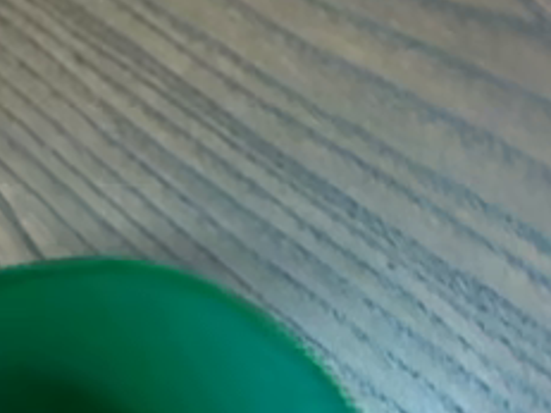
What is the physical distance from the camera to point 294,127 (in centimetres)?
18.3

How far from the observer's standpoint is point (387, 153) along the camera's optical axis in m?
0.18

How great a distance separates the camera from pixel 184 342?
0.08 m

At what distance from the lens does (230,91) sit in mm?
183

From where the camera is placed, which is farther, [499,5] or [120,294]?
[499,5]

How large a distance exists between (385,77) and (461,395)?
7.2 cm

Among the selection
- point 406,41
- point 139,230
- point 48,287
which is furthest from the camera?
point 406,41

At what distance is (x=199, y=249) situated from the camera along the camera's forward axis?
0.17 meters

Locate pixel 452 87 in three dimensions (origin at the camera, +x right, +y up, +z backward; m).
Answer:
(0.039, 0.027, -0.192)

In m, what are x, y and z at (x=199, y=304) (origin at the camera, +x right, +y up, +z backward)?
(-0.008, -0.010, -0.081)

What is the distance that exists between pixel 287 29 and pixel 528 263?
0.245ft

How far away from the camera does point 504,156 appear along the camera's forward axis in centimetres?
18.9

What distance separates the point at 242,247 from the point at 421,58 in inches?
2.44

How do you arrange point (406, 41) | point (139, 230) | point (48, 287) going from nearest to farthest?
1. point (48, 287)
2. point (139, 230)
3. point (406, 41)

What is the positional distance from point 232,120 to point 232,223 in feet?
0.08

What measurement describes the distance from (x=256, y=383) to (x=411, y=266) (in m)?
0.10

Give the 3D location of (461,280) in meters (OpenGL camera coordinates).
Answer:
(0.039, -0.016, -0.180)

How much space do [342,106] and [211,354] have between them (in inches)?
4.53

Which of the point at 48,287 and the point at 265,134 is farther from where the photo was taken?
the point at 265,134

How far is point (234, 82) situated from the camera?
0.18 m

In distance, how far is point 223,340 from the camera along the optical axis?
0.08m

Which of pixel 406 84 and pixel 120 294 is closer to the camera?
pixel 120 294

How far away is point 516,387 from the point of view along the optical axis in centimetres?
17.5
